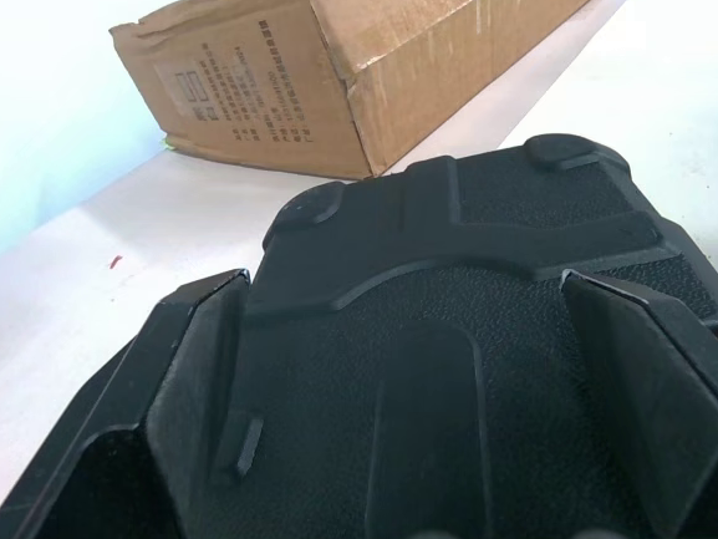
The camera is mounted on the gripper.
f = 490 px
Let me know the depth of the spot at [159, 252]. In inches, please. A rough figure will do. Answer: about 12in
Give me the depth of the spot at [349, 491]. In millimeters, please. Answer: about 85mm
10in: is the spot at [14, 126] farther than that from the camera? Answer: yes
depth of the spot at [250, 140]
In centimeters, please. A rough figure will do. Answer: about 35cm
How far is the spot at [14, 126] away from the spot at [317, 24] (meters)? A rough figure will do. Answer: about 0.47m
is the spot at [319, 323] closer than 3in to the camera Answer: no
